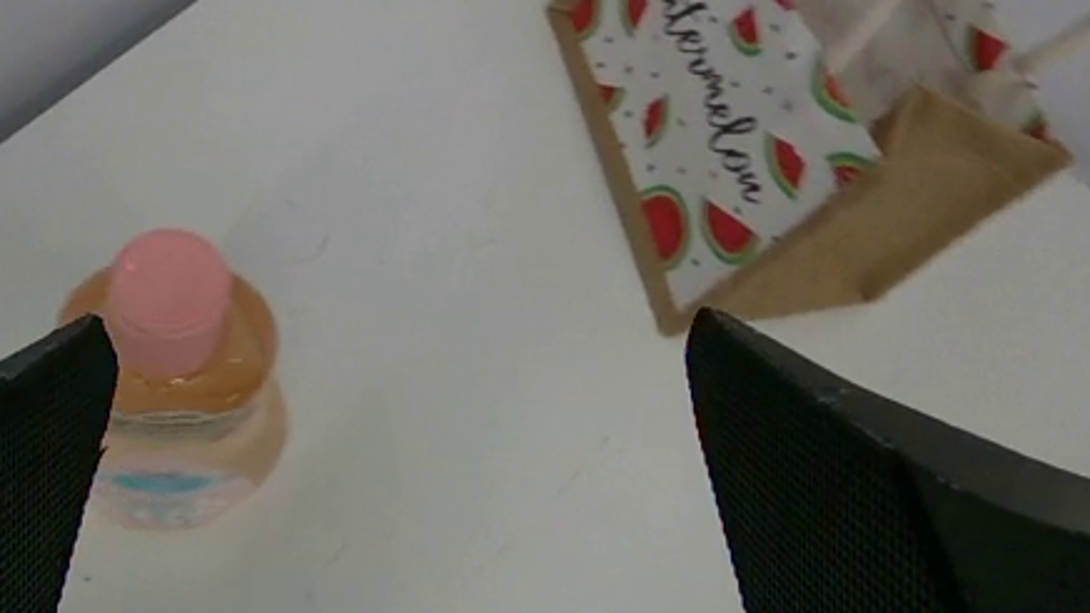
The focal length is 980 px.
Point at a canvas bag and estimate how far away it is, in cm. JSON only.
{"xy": [619, 71], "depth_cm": 54.7}
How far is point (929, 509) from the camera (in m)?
0.08
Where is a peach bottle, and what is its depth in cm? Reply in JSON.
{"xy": [198, 409], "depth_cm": 26.9}
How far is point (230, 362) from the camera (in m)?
0.27
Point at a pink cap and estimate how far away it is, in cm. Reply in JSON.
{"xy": [165, 310], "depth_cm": 24.4}
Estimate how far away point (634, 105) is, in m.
0.54
